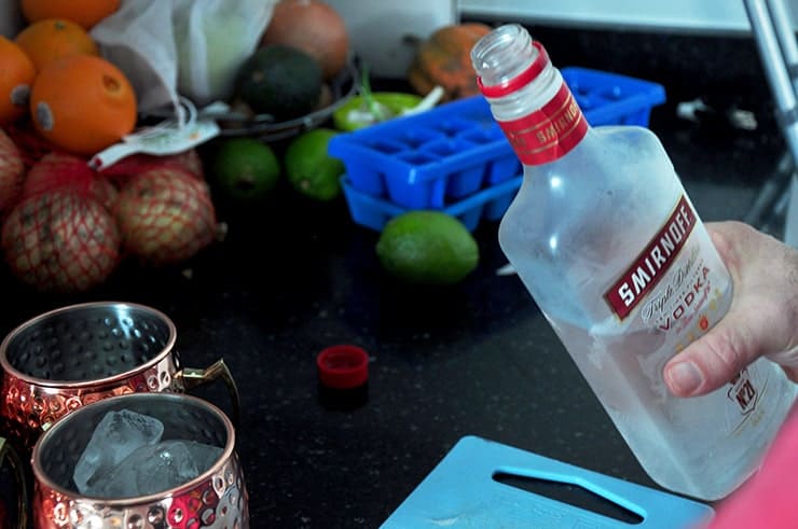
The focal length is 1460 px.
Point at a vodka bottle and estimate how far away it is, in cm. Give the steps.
Position in the image: (623, 273)
Edge pixels: (497, 30), (733, 486)
Size in the image = sqrt((733 - 497)^2 + (486 - 30)^2) = 513 px
Actual size: about 22.5 cm
Depth = focal length * actual size / size in the image = 1460 * 22.5 / 513 = 64.0 cm
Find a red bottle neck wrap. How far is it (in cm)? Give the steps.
Position in the image: (541, 122)
Edge pixels: (519, 73), (559, 157)
Size in the image = sqrt((559 - 519)^2 + (157 - 73)^2) = 93 px
Actual size: about 3.9 cm
Depth = focal length * actual size / size in the image = 1460 * 3.9 / 93 = 61.2 cm
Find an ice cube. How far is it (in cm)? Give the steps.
Position in the image: (155, 469)
Edge pixels: (87, 492), (220, 448)
Size in the image = sqrt((220 - 87)^2 + (492 - 448)^2) = 140 px
Actual size: about 5.8 cm
Depth = focal length * actual size / size in the image = 1460 * 5.8 / 140 = 60.5 cm
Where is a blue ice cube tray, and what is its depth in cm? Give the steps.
Position in the image: (467, 144)
Edge pixels: (347, 180), (661, 86)
Size in the image = sqrt((661 - 347)^2 + (180 - 86)^2) = 328 px
Actual size: about 22.3 cm
Depth = focal length * actual size / size in the image = 1460 * 22.3 / 328 = 99.3 cm
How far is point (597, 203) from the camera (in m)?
0.64
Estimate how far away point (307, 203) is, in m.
1.06
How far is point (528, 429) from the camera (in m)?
0.78
